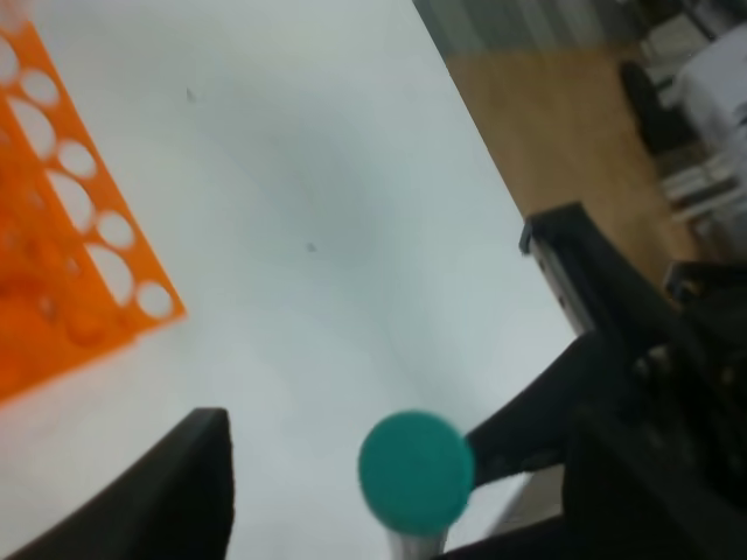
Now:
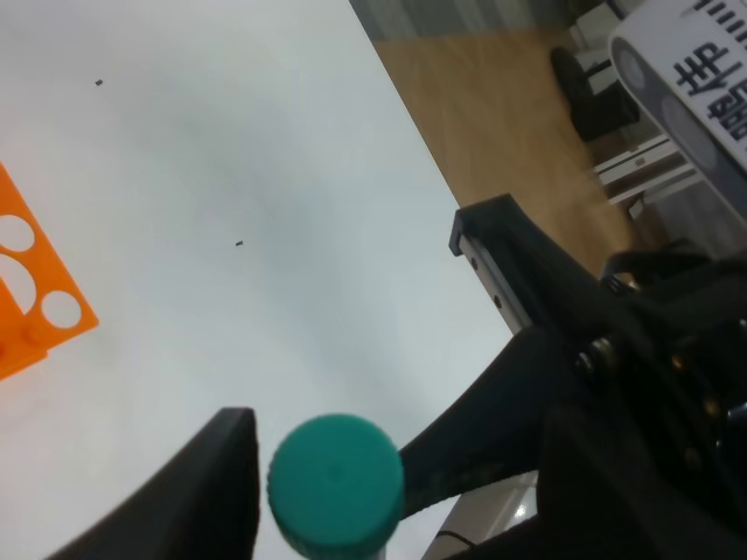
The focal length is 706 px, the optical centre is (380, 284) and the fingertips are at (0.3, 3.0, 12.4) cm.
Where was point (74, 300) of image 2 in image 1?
[164, 291]
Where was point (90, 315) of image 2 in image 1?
[179, 305]
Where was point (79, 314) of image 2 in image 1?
[169, 303]
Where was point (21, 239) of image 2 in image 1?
[120, 235]
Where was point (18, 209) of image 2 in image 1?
[118, 206]
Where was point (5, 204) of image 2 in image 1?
[107, 201]
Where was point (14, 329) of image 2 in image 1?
[111, 315]
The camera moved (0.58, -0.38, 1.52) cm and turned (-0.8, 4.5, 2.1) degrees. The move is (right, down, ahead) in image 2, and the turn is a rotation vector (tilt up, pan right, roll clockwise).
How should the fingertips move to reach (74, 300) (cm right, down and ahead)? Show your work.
Same point in image 1: (164, 291)
Lens distortion: small
Without the rotation = (164, 291) rotated by (0.8, -4.5, -2.1) degrees = (102, 290)
Disparity in x = 102 - 74 = 28 px
Pixels from centre = 102 - 380 = -278 px
Depth = (focal length × move right - pixels from centre × move ahead) / disparity = (706 × 0.58 - (-278) × 1.52) / 28 = (409.48 - (-422.56)) / 28 = 832.04 / 28 = 29.7 cm
Right of the camera ≈ -12.7 cm
Down from the camera ≈ 0.7 cm
From the fingertips = (right, down, depth) - fingertips = (-12.7, 0.7, 29.7) - (0.3, 3.0, 12.4) = (-13.0, -2.3, 17.3) cm
Would the fingertips close on that exact spot? no
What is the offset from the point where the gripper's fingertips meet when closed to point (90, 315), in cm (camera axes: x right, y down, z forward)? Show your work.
Same point in image 1: (179, 305)
Lens distortion: small, but the parallax is too slight for a reliable depth
Depth by eye ≈ 28.3 cm
Right of the camera = (x - centre x) × depth / focal length = (90 - 380) × 28.3 / 706 = -11.6 cm
Down from the camera = (y - centre y) × depth / focal length = (315 - 284) × 28.3 / 706 = 1.2 cm
From the fingertips = (right, down, depth) - fingertips = (-11.6, 1.2, 28.3) - (0.3, 3.0, 12.4) = (-11.9, -1.8, 15.9) cm
Would the fingertips close on that exact spot? no
